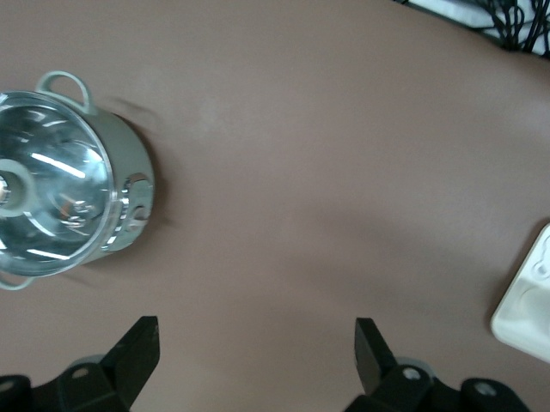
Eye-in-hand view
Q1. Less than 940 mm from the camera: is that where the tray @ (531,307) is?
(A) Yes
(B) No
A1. (A)

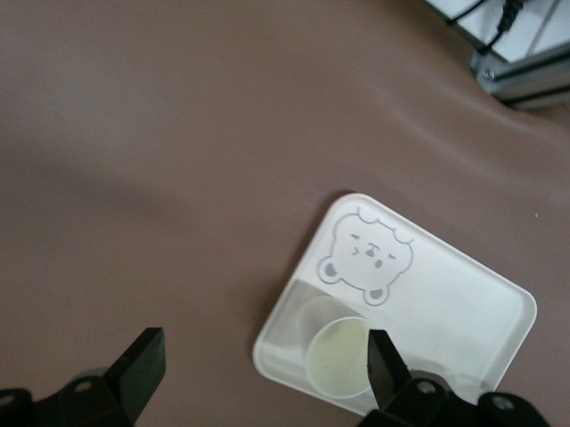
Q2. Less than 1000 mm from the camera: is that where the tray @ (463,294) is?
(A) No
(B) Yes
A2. (B)

